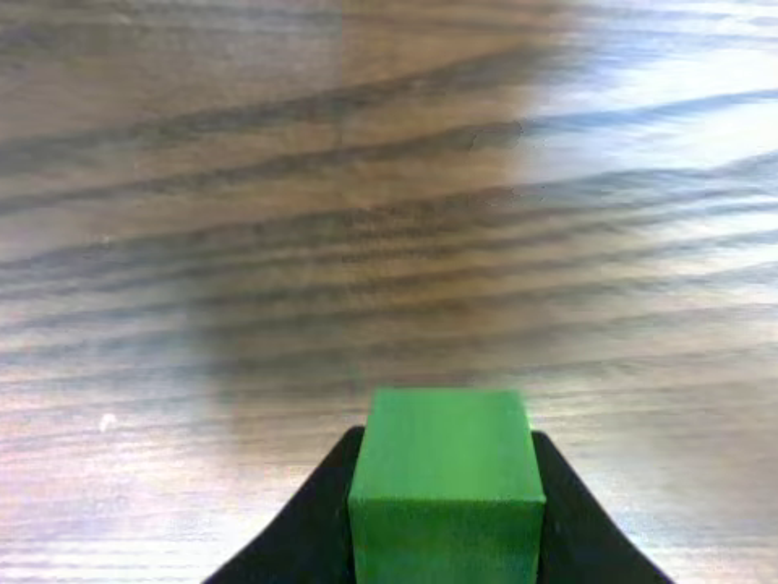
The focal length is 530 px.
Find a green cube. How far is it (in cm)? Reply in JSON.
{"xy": [448, 500], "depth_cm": 7.2}
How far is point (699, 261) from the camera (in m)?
0.112
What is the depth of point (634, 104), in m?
0.100
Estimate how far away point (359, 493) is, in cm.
7.3
